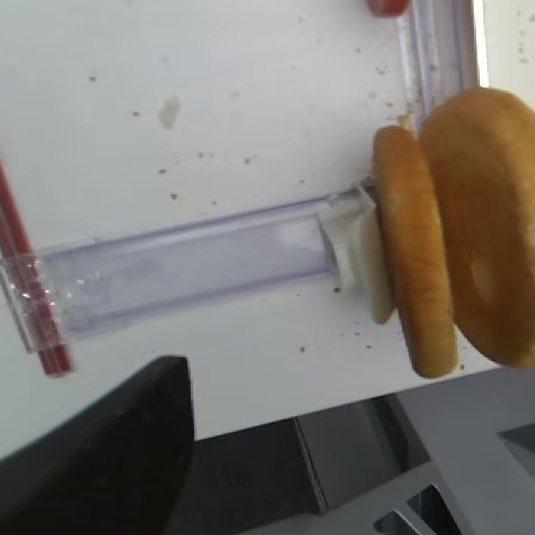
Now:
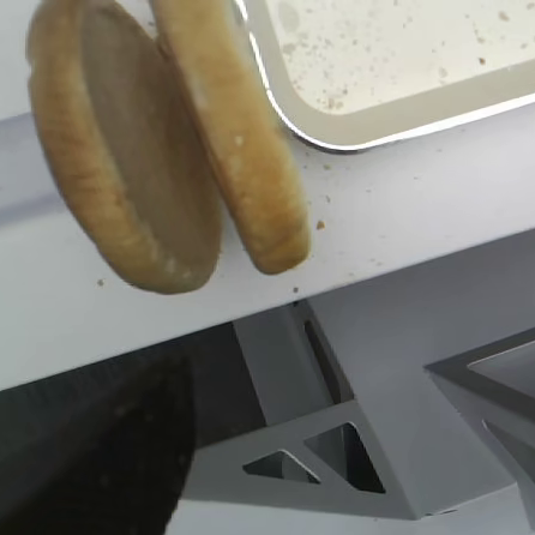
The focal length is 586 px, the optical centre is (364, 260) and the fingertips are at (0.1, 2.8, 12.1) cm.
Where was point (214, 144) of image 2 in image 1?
out of view
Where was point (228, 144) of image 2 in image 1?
out of view
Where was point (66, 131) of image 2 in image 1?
[423, 254]
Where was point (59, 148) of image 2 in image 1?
[416, 267]
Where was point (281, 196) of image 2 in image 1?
out of view
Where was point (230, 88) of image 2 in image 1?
out of view
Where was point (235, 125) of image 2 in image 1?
out of view
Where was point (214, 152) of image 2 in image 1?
[533, 278]
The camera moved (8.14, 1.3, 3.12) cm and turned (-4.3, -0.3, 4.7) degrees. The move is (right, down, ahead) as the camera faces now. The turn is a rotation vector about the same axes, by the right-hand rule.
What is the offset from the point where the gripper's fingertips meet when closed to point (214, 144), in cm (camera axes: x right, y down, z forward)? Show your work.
In image 1: out of view, so can't triangulate
Estimated depth ≈ 13.1 cm
Right of the camera = (x - centre x) * depth / focal length = (214 - 364) * 13.1 / 586 = -3.4 cm
Down from the camera = (y - centre y) * depth / focal length = (144 - 260) * 13.1 / 586 = -2.6 cm
Offset = (right, down, depth) - fingertips = (-3.4, -2.6, 13.1) - (0.1, 2.8, 12.1) = (-3.5, -5.4, 1.0) cm
Is that point where the fingertips would close? no
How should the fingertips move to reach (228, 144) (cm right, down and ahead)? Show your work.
In image 1: out of view, so can't triangulate
Estimated depth ≈ 12.9 cm
Right of the camera = (x - centre x) * depth / focal length = (228 - 364) * 12.9 / 586 = -3.0 cm
Down from the camera = (y - centre y) * depth / focal length = (144 - 260) * 12.9 / 586 = -2.6 cm
Offset = (right, down, depth) - fingertips = (-3.0, -2.6, 12.9) - (0.1, 2.8, 12.1) = (-3.1, -5.4, 0.8) cm
Is that point where the fingertips would close? no
